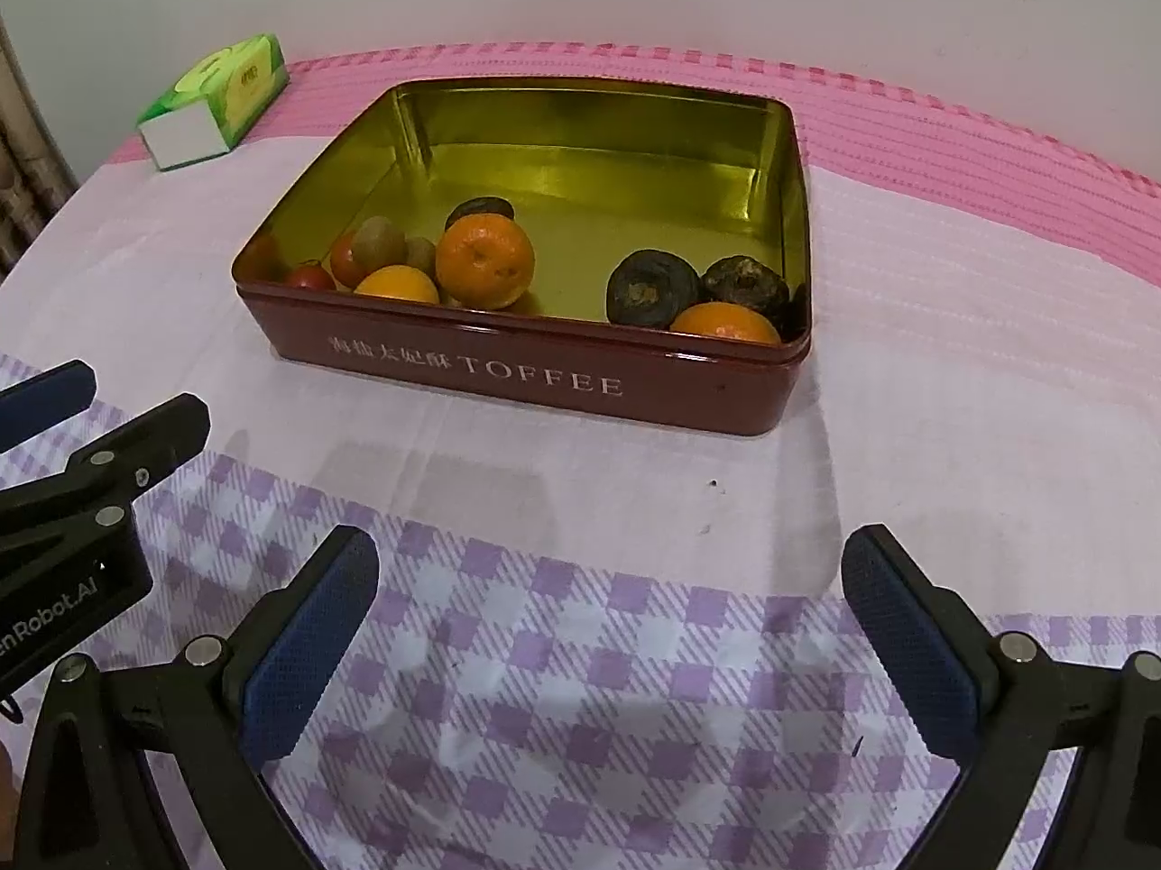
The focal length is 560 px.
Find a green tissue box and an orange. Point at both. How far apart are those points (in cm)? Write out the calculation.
Green tissue box: at (209, 108), depth ≈ 32.4 cm
Orange: at (485, 254), depth ≈ 21.6 cm
Gap in the image plane ≈ 31.9 cm
Depth gap = 32.4 - 21.6 = 10.8 cm
Distance = √(gap in the image plane² + depth gap²) = √(31.9² + 10.8²) = 33.7 cm
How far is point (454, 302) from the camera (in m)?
0.239
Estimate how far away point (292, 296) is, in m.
0.189
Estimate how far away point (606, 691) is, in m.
0.150
